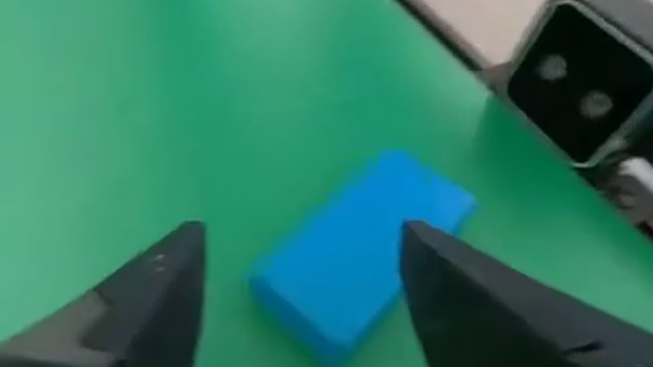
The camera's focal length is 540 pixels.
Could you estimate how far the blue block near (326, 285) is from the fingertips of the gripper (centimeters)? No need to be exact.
About 3 centimeters.
